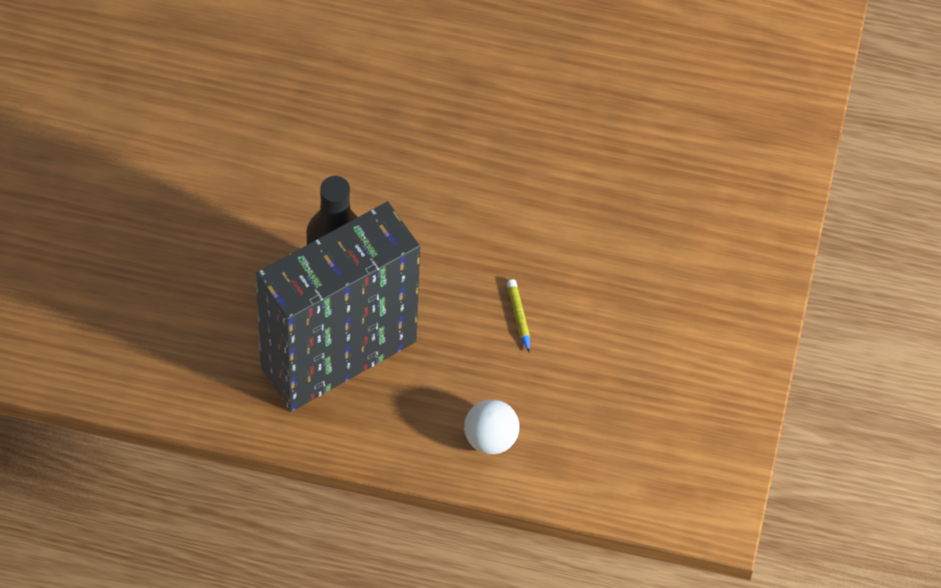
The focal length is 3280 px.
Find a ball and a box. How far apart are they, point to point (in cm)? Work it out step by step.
Ball: pixel (491, 426), depth ~ 337.0 cm
Box: pixel (338, 306), depth ~ 328.4 cm
Gap across the image ~ 19.8 cm
Depth gap = 337.0 - 328.4 = 8.6 cm
Distance = sqrt(gap across the image**2 + depth gap**2) = sqrt(19.8**2 + 8.6**2) = 21.6 cm
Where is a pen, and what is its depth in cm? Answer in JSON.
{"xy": [518, 312], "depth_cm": 348.2}
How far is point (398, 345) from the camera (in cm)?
345.1
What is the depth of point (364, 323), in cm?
335.5
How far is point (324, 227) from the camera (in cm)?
333.5
